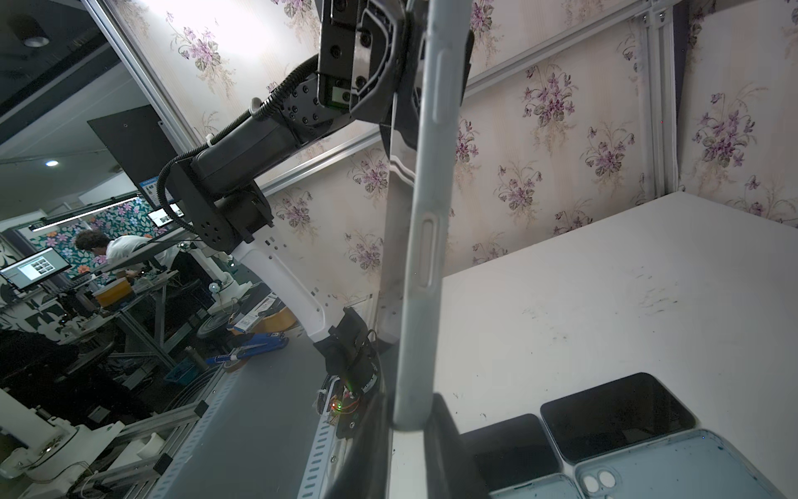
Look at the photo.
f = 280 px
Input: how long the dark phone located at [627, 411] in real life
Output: About 5.8 inches.
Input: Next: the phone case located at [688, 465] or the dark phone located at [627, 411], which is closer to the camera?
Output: The phone case.
